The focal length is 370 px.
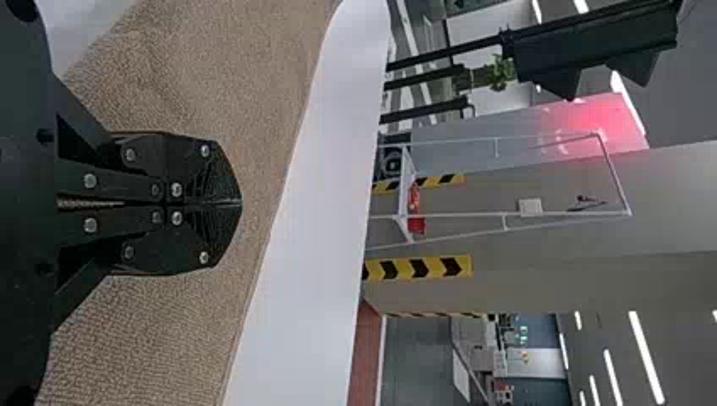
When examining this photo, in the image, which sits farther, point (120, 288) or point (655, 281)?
point (655, 281)

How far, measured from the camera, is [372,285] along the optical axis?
2.458 meters

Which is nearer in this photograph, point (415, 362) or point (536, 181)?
point (536, 181)

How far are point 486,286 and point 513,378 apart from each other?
1331.7 centimetres

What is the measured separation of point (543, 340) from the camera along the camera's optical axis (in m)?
13.085

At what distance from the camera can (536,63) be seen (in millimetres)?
1937

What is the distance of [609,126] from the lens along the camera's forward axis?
232.1 centimetres

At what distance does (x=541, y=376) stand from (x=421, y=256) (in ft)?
43.561

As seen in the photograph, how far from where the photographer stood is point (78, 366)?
160 mm

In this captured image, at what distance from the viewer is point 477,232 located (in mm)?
2061

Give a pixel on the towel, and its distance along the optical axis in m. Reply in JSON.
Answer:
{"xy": [169, 312], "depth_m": 0.205}

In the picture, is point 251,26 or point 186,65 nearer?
point 186,65

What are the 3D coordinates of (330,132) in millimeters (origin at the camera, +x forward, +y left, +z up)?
(469, 43, 88)

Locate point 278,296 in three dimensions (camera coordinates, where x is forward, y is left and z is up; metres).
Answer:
(0.319, 0.075, -0.083)

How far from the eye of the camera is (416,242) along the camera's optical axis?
2210 millimetres

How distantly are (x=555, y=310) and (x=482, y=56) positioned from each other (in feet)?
27.503

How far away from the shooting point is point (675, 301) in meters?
2.152

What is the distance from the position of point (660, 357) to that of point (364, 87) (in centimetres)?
587.3
